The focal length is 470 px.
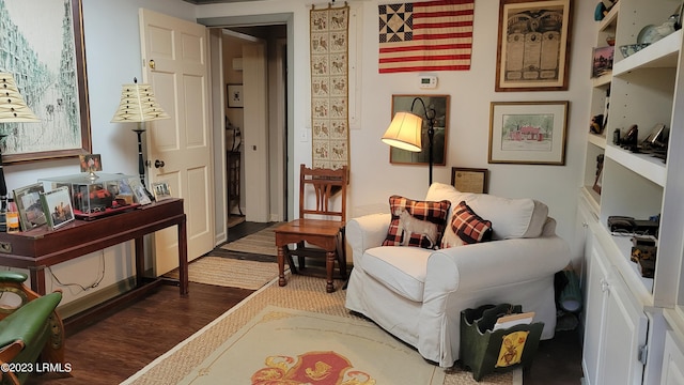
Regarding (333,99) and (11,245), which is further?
(333,99)

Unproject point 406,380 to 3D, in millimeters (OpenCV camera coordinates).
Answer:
(328, 952, 2400)

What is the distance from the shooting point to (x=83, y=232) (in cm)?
263

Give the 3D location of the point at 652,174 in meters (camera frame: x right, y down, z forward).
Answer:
(1.00, -0.06, 1.53)

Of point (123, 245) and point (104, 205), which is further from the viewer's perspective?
point (123, 245)

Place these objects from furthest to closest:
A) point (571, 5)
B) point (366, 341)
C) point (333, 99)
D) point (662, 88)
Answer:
point (333, 99) → point (571, 5) → point (366, 341) → point (662, 88)

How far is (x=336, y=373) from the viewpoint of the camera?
2447 mm

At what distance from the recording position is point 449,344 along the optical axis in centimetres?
247

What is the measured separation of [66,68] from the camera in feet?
9.85

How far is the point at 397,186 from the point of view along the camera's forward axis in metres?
3.91

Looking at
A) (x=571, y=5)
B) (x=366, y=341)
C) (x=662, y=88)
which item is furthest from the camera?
(x=571, y=5)

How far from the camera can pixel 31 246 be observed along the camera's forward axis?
7.68 feet

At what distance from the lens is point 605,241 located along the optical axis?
2096mm

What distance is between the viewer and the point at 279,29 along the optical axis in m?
5.33

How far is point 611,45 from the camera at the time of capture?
2.96 metres

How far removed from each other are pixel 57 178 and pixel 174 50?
4.96 feet

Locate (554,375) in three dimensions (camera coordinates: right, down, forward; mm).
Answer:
(1117, 965, 2490)

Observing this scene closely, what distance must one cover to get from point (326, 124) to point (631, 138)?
2433mm

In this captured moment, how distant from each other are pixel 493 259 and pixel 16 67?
2.85m

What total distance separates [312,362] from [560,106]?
2.49m

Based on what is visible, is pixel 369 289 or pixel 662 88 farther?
pixel 369 289

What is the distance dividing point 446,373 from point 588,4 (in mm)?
2667

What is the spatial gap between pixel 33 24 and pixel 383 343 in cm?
279
